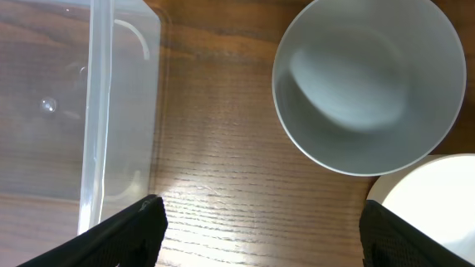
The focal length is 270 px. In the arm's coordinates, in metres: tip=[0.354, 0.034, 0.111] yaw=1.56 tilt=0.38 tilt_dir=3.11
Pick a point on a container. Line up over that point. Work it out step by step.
Container: at (77, 26)
Spot straight below the gripper: (258, 156)
Gap right in the image ≈ -0.144 m
Gap up in the image ≈ 0.103 m
Image right, in the arm's axes = (cos(yaw), sin(yaw)) = (cos(1.56), sin(1.56)) = (0.011, 1.000)
Image up, in the arm's axes = (-sin(yaw), cos(yaw)) = (-1.000, 0.011)
Move = gap right * image right + gap up * image up = -0.144 * (0.011, 1.000) + 0.103 * (-1.000, 0.011) = (-0.105, -0.143) m
Goal = tip + move = (0.354, 0.034) + (-0.105, -0.143) = (0.249, -0.109) m
Distance to move = sqrt((-0.105)^2 + (-0.143)^2) = 0.177 m
Lined up before the move (within 0.02 m)? 0.177 >= 0.02, so no
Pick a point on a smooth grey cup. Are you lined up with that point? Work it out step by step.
Smooth grey cup: at (369, 69)
Spot straight below the gripper: (258, 156)
Gap right in the image ≈ 0.086 m
Gap up in the image ≈ 0.070 m
Image right, in the arm's axes = (cos(yaw), sin(yaw)) = (cos(1.56), sin(1.56)) = (0.011, 1.000)
Image up, in the arm's axes = (-sin(yaw), cos(yaw)) = (-1.000, 0.011)
Move = gap right * image right + gap up * image up = 0.086 * (0.011, 1.000) + 0.070 * (-1.000, 0.011) = (-0.069, 0.087) m
Goal = tip + move = (0.354, 0.034) + (-0.069, 0.087) = (0.285, 0.121) m
Distance to move = sqrt((-0.069)^2 + 0.087^2) = 0.111 m
Lined up (within 0.02 m)? 0.111 >= 0.02, so no
